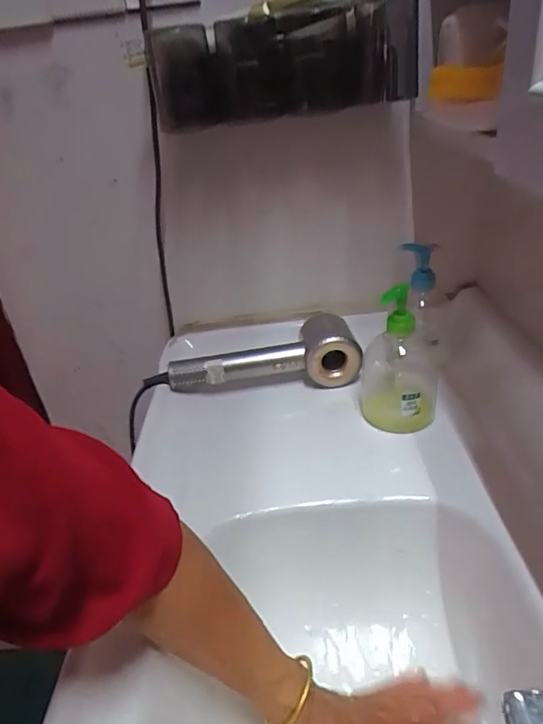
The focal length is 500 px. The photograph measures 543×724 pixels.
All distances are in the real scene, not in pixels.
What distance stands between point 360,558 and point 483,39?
0.56 meters

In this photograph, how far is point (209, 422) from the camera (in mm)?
696

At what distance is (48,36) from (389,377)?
1.919 ft

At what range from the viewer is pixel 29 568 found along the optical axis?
0.26 meters

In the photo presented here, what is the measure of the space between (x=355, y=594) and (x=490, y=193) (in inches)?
17.48

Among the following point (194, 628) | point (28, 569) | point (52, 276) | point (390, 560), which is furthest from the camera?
point (52, 276)

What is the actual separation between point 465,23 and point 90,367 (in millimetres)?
699

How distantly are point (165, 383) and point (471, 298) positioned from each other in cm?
45.3

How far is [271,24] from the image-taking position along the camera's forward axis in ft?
1.96

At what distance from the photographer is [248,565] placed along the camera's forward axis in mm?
516

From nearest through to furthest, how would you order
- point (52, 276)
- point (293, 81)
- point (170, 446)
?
point (293, 81) < point (170, 446) < point (52, 276)

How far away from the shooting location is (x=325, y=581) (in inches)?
20.19

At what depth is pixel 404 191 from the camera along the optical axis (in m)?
0.66

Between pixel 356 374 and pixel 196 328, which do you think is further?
pixel 196 328

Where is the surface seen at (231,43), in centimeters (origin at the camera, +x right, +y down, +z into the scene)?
(-4.6, -36.2, 57.1)

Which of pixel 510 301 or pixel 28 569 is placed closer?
pixel 28 569

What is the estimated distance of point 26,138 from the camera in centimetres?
70.6

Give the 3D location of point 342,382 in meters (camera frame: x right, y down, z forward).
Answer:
(0.095, 0.027, 0.674)

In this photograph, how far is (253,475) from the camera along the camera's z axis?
69.7 cm

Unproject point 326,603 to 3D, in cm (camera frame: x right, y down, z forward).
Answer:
(5.6, 24.4, 50.8)

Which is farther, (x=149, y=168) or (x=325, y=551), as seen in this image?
(x=149, y=168)

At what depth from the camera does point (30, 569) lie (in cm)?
25.5

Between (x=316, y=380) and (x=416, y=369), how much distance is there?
129 millimetres
